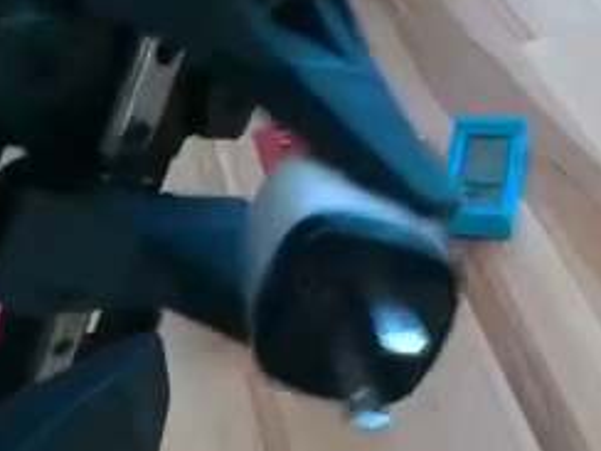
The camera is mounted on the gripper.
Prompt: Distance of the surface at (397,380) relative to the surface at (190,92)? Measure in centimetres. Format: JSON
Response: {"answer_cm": 9.8}

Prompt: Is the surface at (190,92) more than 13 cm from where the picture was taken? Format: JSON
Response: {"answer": true}

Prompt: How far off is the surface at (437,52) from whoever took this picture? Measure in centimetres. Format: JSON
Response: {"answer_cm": 44.8}

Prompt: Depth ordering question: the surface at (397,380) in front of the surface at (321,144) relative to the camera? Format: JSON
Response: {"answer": true}

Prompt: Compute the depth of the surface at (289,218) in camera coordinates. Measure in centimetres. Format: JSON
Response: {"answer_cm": 12.0}

